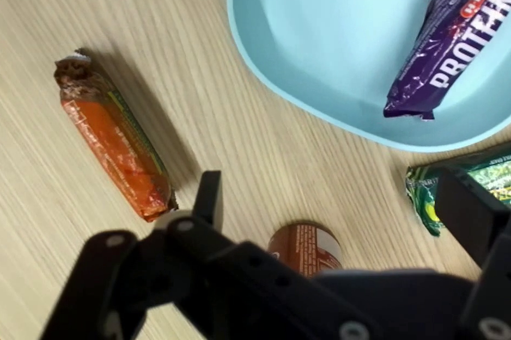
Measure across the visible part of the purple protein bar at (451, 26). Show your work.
Actual size ~ 3.6 cm
Opposite edges: (426, 12), (485, 45)
Apparent size = sqrt((485 - 426)**2 + (45 - 12)**2) = 68 px
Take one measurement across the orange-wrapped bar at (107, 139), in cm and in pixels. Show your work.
Actual size ~ 3.6 cm
Opposite edges: (91, 150), (136, 120)
Apparent size = sqrt((136 - 91)**2 + (150 - 120)**2) = 54 px
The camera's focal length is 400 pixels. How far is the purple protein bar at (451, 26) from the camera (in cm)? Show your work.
Distance from the camera = focal length * actual size / apparent size = 400 * 3.6 / 68 = 21.2 cm
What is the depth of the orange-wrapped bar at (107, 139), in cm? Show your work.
Distance from the camera = focal length * actual size / apparent size = 400 * 3.6 / 54 = 26.7 cm
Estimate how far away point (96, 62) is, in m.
0.278
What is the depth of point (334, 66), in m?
0.256
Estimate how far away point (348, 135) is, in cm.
27.3
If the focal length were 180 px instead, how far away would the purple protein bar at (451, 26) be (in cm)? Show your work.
Distance from the camera = focal length * actual size / apparent size = 180 * 3.6 / 68 = 9.5 cm
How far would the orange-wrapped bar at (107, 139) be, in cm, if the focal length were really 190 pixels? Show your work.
Distance from the camera = focal length * actual size / apparent size = 190 * 3.6 / 54 = 12.7 cm
